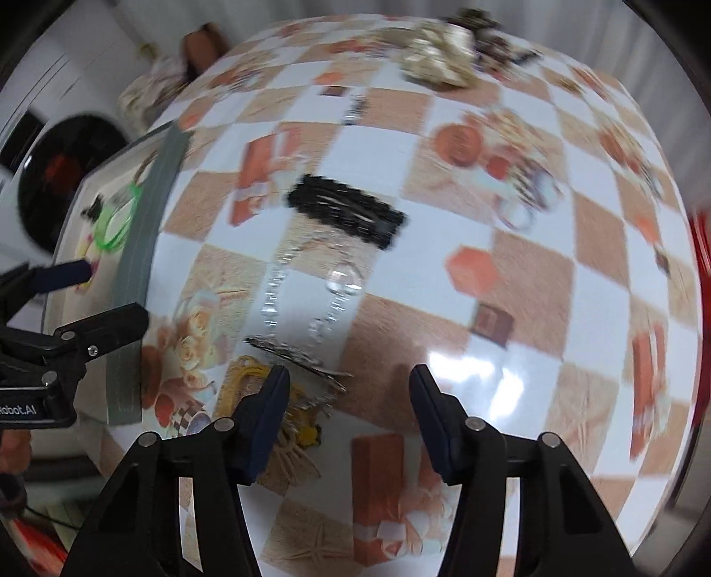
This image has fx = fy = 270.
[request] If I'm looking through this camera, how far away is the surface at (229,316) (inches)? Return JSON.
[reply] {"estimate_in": 6.5}
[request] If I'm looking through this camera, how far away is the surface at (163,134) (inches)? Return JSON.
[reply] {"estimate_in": 8.1}
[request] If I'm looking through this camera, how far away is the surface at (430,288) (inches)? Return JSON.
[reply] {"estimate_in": 5.8}
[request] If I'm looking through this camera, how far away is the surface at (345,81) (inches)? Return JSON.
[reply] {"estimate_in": 8.3}
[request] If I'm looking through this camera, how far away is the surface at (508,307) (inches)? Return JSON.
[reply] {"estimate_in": 5.4}
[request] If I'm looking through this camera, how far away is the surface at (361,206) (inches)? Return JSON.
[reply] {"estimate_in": 6.4}
